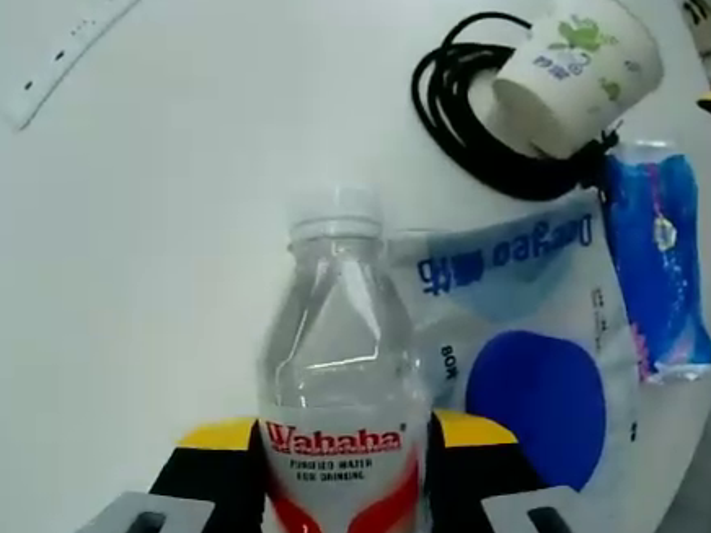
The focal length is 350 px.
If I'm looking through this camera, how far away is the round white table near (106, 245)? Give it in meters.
0.136 m.
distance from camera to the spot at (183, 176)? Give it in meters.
0.145 m.
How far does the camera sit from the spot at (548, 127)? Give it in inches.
5.1 in.
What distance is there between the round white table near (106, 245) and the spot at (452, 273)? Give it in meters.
0.159 m.
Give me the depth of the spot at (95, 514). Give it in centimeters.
11.0 cm.
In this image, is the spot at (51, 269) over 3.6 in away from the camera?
Yes.
